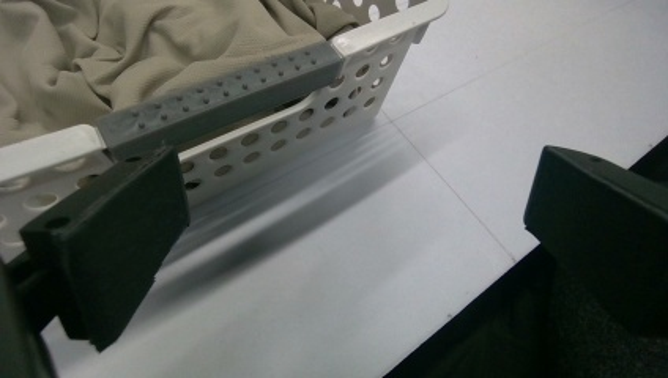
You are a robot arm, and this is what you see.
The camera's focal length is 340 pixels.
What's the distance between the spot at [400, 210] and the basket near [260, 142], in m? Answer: 0.083 metres
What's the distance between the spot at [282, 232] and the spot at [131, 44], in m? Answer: 0.121 metres
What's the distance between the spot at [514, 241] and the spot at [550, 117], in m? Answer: 0.108 metres
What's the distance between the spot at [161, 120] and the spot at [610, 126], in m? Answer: 0.288 metres
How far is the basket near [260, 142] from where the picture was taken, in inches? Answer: 6.1 inches
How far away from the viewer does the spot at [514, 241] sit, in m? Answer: 0.188 metres
